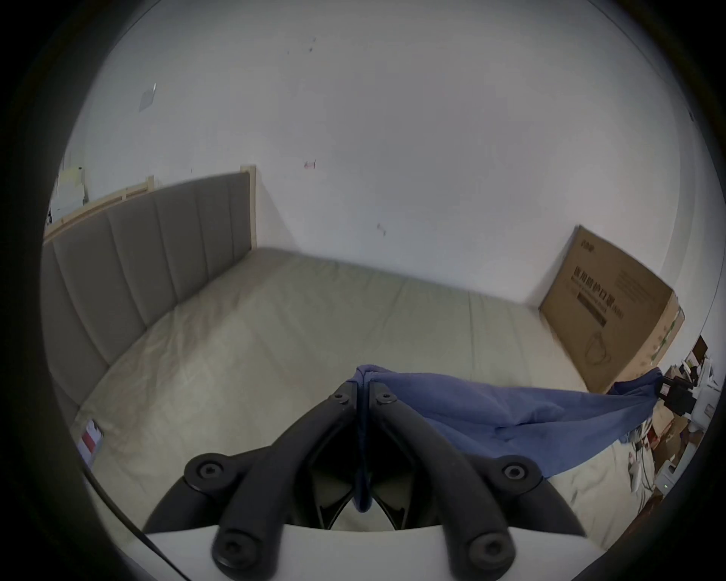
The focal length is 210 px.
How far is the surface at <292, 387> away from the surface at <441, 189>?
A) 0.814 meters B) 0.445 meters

A)

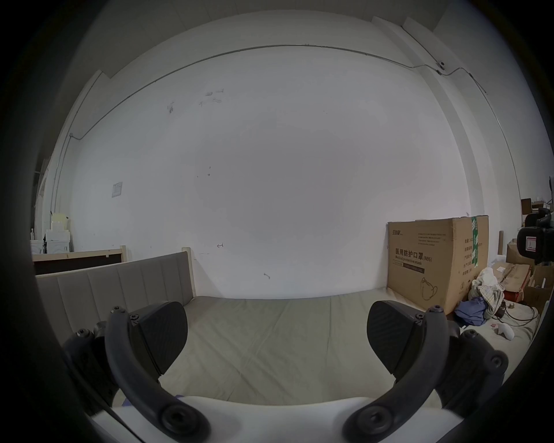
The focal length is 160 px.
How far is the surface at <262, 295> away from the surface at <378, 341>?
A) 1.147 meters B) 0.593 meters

A)

